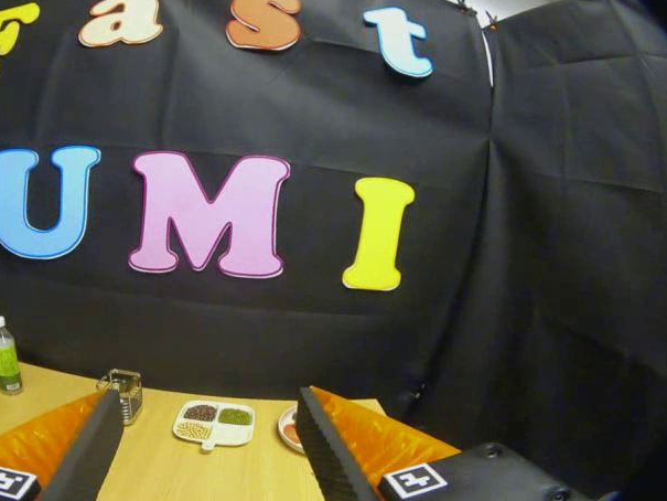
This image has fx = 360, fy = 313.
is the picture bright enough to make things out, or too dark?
bright enough

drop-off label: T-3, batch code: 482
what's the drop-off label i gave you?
the drop-off label is T-3.

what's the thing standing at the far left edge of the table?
it's a bottle with a green label and a white cap.

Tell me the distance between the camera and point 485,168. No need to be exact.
39 inches

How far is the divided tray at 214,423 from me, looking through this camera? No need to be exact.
24 inches

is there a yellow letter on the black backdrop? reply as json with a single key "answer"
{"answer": "yes"}

